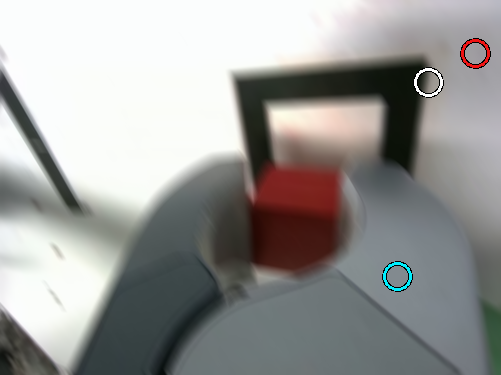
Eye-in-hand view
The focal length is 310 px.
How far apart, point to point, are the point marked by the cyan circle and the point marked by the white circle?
about 12.0 centimeters
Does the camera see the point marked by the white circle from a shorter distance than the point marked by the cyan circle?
no
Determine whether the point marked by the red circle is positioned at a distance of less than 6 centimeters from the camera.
no
